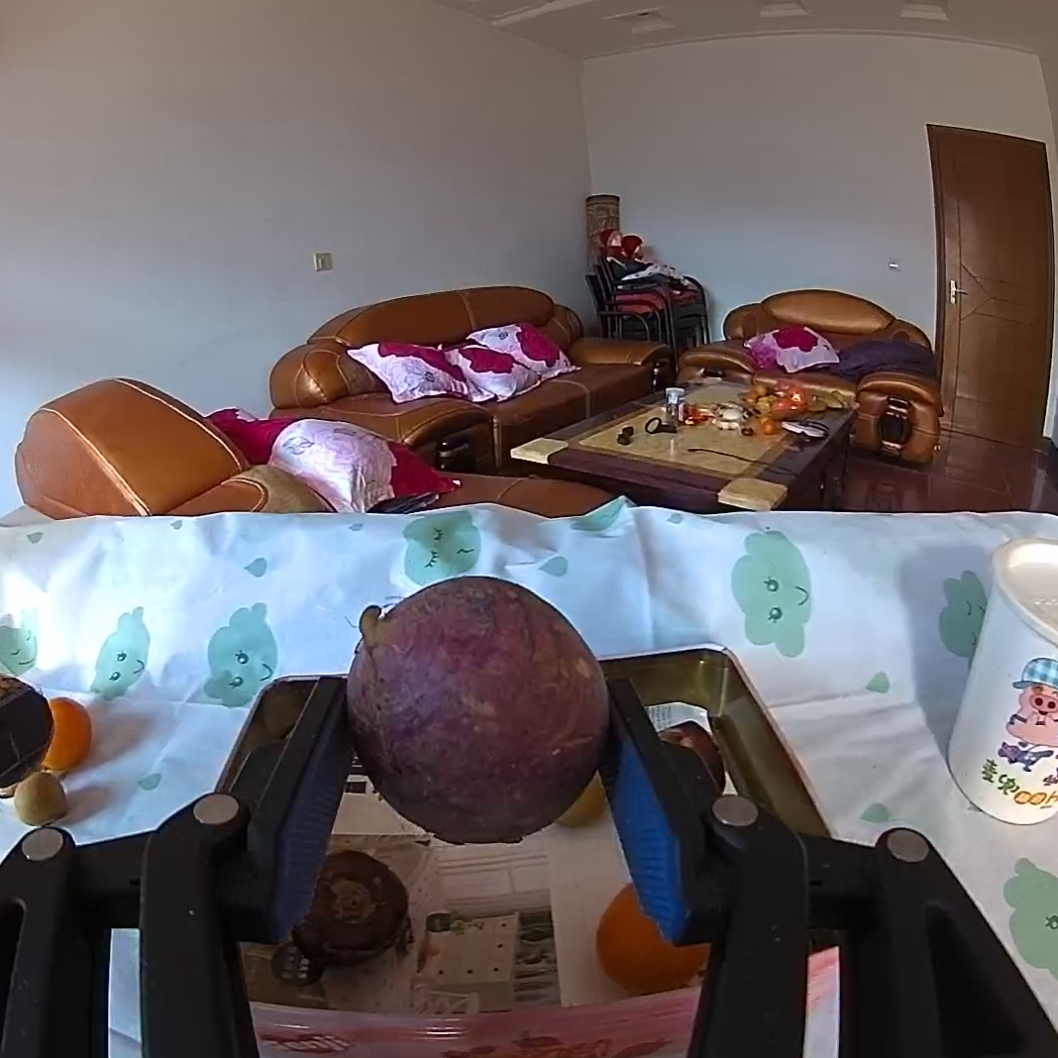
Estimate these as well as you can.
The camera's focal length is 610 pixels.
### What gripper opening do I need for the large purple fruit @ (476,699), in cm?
4.4 cm

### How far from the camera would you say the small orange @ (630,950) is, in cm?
14.1 cm

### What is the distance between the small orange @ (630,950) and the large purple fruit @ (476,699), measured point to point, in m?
0.115 m

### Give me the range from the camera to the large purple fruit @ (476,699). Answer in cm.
9.2 cm

